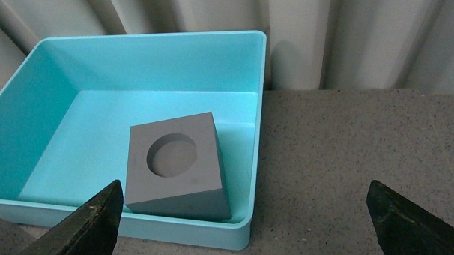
<question>If you stood in front of the camera looking at it, would the box at 52,136 be on your right?</question>
<answer>yes</answer>
<question>In a vertically flipped version of this photo, is the box at 52,136 on the right or left?</question>
<answer>left</answer>
